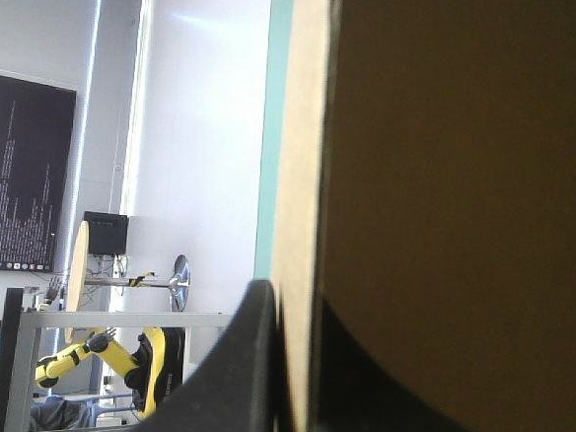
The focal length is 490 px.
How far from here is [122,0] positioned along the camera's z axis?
11.487 feet

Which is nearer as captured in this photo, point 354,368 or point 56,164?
point 354,368

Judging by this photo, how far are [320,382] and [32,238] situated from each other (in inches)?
139.24

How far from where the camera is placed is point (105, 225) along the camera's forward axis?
3306 mm

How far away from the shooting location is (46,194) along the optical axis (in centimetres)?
322.9

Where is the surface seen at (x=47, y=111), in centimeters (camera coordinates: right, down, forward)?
(-161.4, -70.2, 323.9)

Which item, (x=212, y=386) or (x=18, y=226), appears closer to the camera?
(x=212, y=386)

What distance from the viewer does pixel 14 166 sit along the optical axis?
314.4 cm

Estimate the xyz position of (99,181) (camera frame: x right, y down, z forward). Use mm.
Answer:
(-1322, -240, 3395)

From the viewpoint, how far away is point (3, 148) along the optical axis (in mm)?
3117

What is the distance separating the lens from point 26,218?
10.410ft

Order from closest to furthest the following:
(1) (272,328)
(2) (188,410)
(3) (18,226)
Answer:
(2) (188,410) → (1) (272,328) → (3) (18,226)

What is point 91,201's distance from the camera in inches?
132.63

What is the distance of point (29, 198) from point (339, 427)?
3.556 meters

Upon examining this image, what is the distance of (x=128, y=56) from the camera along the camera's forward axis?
138.20 inches

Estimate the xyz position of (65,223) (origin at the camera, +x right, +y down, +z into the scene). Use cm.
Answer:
(-150.2, 4.8, 329.6)

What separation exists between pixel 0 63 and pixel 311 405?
374.8cm

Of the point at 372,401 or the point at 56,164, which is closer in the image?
the point at 372,401

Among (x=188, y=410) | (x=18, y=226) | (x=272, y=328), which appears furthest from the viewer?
(x=18, y=226)

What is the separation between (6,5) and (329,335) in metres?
3.866

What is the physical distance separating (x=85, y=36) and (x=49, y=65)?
325 mm

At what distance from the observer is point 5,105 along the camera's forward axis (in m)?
3.128

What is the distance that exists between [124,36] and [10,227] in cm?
155.3
